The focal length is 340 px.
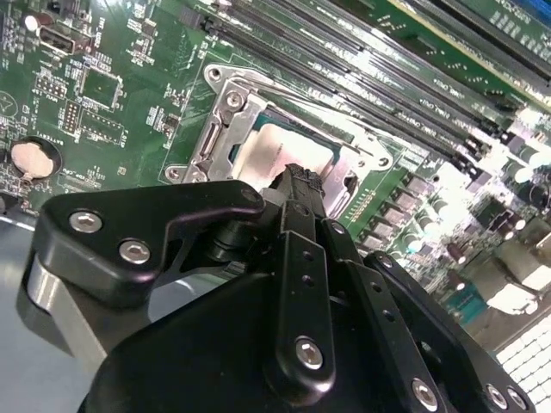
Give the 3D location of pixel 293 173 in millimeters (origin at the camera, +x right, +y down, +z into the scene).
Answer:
(9, -14, 152)

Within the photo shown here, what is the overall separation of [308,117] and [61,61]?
11.4cm

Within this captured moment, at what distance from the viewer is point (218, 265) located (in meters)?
0.11

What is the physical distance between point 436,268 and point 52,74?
23.5cm

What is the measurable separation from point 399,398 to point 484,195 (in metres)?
0.16

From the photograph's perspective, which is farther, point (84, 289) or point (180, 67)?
point (180, 67)

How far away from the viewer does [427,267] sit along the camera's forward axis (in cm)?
21.5

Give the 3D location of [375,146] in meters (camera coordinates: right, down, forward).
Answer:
(0.051, -0.029, 0.172)

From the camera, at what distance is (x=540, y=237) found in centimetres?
18.7

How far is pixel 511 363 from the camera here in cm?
19.2

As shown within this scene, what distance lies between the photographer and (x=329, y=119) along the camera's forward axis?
0.536ft

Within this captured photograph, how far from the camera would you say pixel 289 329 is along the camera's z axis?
6.5 centimetres

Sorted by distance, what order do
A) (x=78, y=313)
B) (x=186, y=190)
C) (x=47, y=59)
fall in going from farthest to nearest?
(x=47, y=59) → (x=186, y=190) → (x=78, y=313)

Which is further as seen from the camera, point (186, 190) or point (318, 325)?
point (186, 190)

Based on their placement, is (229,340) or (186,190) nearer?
(229,340)

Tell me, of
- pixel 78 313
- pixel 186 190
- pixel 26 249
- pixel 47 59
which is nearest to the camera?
pixel 78 313

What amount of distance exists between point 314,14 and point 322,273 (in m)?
0.11

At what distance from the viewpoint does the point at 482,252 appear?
0.678 ft

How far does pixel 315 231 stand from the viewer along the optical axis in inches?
4.93

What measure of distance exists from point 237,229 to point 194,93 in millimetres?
85

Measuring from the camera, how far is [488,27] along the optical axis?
0.456 feet

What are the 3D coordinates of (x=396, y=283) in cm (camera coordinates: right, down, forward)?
(3.9, 2.5, 10.8)

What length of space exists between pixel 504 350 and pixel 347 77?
0.18 metres
